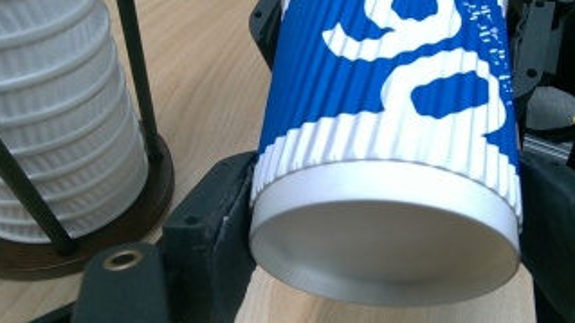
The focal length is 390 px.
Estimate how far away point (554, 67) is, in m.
0.120
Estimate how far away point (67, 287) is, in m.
0.182
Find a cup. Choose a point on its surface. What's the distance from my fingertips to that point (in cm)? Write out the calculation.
Where the fingertips would meet: at (376, 181), depth ~ 11.4 cm
Cup: at (386, 181), depth ~ 6.1 cm
Forward = object depth - fingertip depth = 6.1 - 11.4 = -5.3 cm
Right of the fingertips ~ -0.3 cm
Down from the fingertips ~ -0.3 cm
Straight-line distance = sqrt(forward**2 + right**2 + down**2) = sqrt((-5.3)**2 + (-0.3)**2 + (-0.3)**2) = 5.3 cm
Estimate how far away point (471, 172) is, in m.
0.064
